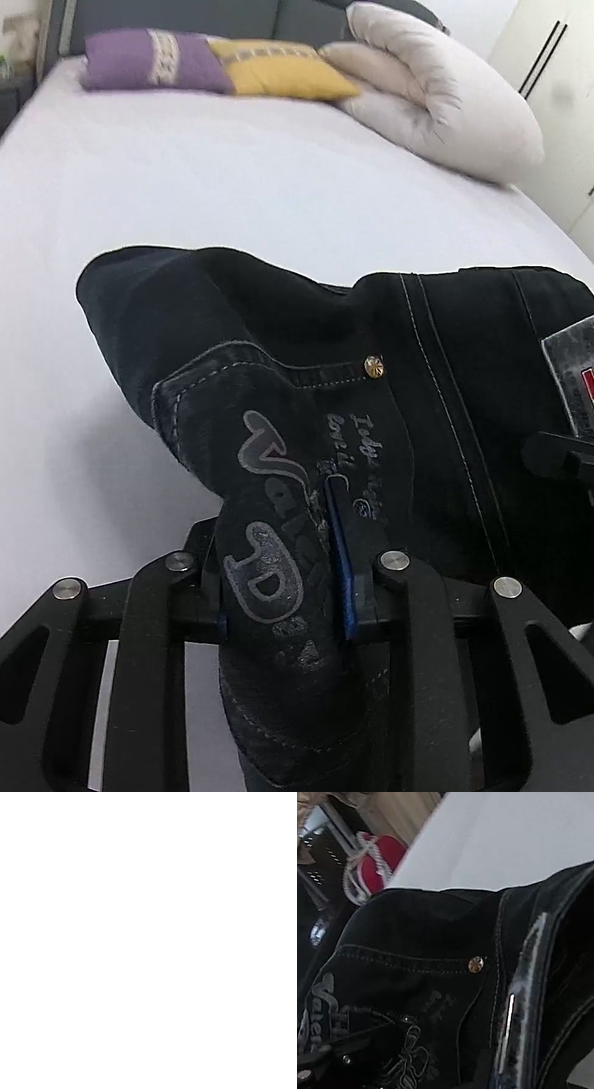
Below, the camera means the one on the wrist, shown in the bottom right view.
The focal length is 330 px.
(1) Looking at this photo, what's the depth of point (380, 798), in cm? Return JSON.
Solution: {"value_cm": 151}
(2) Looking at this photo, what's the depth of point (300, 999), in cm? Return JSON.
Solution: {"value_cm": 149}
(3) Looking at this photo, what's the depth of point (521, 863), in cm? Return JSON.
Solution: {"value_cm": 43}
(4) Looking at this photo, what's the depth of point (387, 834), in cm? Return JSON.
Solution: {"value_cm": 156}
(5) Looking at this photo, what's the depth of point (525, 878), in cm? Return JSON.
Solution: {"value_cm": 40}
